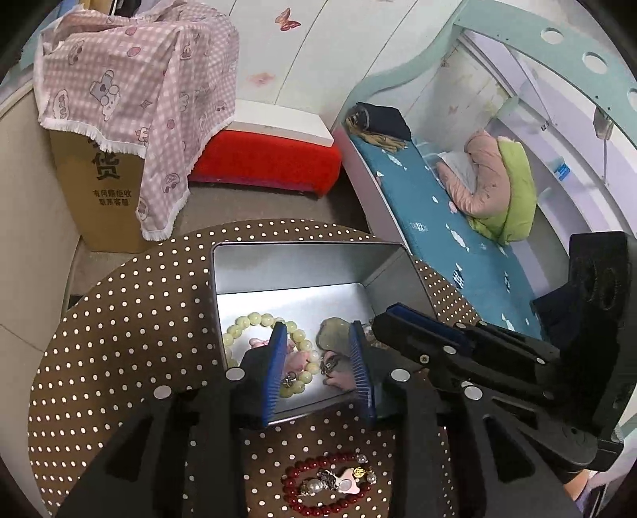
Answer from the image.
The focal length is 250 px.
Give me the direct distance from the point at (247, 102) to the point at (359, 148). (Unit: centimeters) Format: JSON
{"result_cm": 63.8}
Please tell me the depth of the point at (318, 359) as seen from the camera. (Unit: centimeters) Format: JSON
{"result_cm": 17.5}
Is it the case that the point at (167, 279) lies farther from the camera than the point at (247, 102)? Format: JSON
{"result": false}
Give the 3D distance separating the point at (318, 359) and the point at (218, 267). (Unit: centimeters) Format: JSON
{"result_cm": 9.8}
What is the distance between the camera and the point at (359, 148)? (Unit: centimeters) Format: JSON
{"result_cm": 112.8}
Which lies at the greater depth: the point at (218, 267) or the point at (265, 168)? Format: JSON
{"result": "point at (265, 168)"}
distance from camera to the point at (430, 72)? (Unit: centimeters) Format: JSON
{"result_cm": 103.5}
